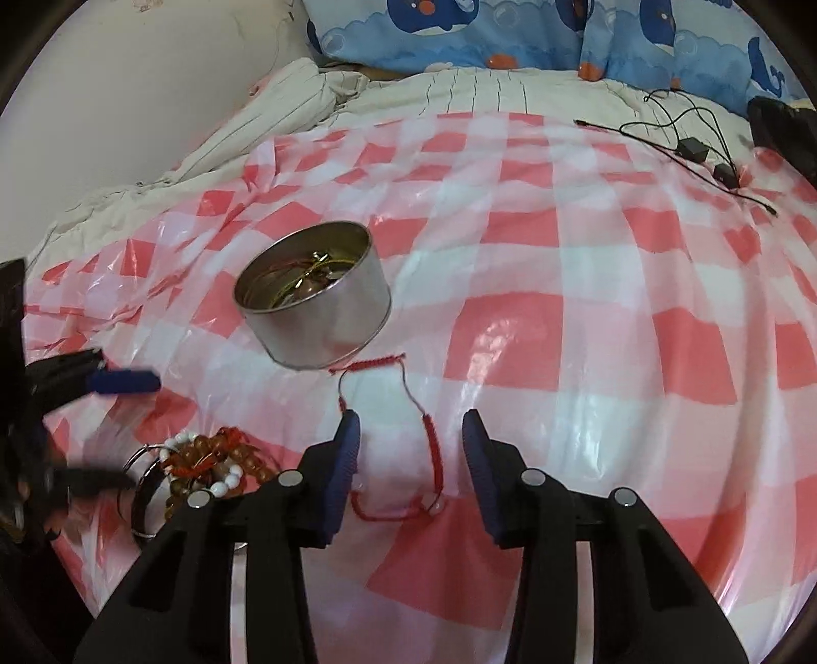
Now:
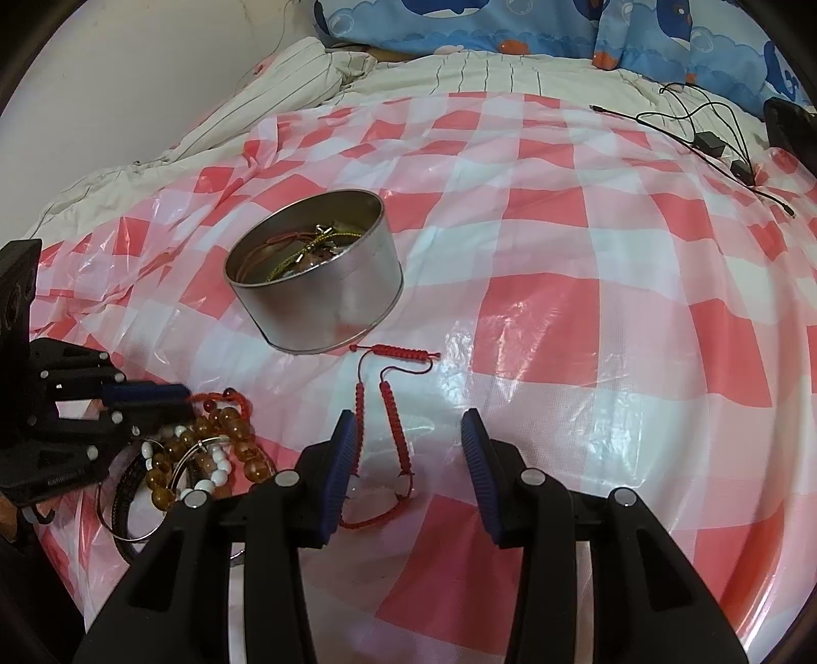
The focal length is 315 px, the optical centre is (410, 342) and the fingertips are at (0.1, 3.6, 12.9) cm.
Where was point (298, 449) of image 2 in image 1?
[302, 450]
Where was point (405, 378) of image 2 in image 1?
[393, 387]
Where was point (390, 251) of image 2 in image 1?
[379, 276]
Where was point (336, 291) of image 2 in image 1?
[332, 314]
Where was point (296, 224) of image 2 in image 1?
[296, 252]
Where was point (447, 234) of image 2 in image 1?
[431, 258]
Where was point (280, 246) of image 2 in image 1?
[281, 273]
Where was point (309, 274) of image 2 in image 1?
[308, 301]
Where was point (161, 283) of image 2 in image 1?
[171, 304]
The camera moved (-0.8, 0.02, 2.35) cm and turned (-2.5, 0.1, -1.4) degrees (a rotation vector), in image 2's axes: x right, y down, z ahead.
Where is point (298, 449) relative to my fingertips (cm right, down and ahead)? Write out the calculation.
Same point in image 1: (302, 450)
Lens distortion: small
With the camera's turn undone = (302, 450) rotated by (2.5, -0.1, 1.4) degrees = (300, 432)
Disparity in y = 432 - 449 = -17 px
Pixels from centre = 432 - 342 = 90 px
Depth = (focal length * move down - pixels from centre * move ahead) / disparity = (315 * 0.02 - 90 * 2.35) / (-17) = (6.3 - 211.5) / (-17) = -205.2 / (-17) = 12.1 cm
Right of the camera ~ -4.7 cm
Down from the camera ~ 4.5 cm
Offset = (right, down, depth) - fingertips = (-4.7, 4.5, 12.1) - (0.1, 3.6, 12.9) = (-4.8, 0.9, -0.8) cm
Between the fingers? maybe
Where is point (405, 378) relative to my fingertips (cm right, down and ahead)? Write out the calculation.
Same point in image 1: (393, 387)
Lens distortion: too large to triangulate
Estimated depth ~ 13.7 cm
Right of the camera = (x - centre x) * depth / focal length = (405 - 410) * 13.7 / 315 = -0.2 cm
Down from the camera = (y - centre y) * depth / focal length = (378 - 342) * 13.7 / 315 = 1.6 cm
Offset = (right, down, depth) - fingertips = (-0.2, 1.6, 13.7) - (0.1, 3.6, 12.9) = (-0.3, -2.0, 0.8) cm
Between the fingers? no
